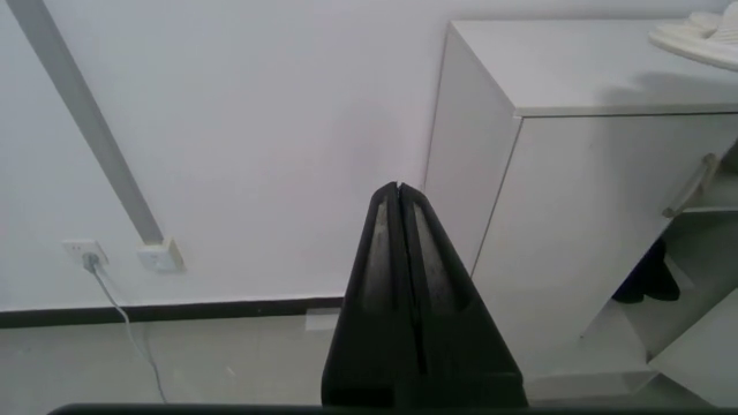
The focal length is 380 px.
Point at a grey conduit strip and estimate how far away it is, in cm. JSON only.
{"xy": [35, 19], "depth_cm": 53.0}
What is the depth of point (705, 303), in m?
0.734
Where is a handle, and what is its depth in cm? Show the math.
Location: (710, 161)
Opposite edges: (673, 217), (716, 158)
Size in pixels = √((716 - 673)² + (217 - 158)²) = 73 px
Physical size ≈ 8.4 cm
Depth = focal length × physical size / size in pixels = 380 × 8.4 / 73 = 43.7 cm
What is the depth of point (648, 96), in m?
0.366
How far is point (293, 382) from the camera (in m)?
0.970
